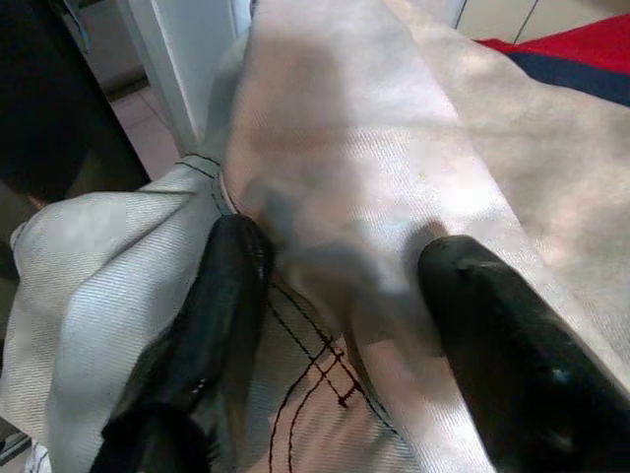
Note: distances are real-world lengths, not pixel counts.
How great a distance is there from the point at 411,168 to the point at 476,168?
0.02m

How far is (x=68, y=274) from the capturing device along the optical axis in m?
0.12

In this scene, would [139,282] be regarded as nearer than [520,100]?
Yes

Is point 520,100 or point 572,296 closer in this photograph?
point 572,296

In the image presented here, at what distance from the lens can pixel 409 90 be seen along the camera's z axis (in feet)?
0.40

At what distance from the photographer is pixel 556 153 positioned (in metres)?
0.14

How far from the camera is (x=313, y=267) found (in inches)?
4.02

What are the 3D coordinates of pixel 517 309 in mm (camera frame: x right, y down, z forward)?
(34, 13, 67)

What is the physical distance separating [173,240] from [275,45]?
2.72 inches

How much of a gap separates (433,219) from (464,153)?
26 mm

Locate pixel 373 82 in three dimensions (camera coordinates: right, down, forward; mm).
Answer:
(18, -45, 120)

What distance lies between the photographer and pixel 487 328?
0.07 metres

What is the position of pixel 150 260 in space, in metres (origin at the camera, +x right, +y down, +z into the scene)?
(-0.047, 0.008, 0.113)

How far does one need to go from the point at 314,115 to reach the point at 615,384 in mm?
91

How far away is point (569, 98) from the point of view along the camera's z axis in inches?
5.95

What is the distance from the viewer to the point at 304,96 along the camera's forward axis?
0.12m

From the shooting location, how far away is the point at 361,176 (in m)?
0.11

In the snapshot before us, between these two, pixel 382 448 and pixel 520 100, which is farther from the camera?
pixel 520 100

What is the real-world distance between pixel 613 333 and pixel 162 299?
122mm

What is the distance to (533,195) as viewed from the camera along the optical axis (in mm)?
132

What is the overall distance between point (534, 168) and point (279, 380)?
0.11m
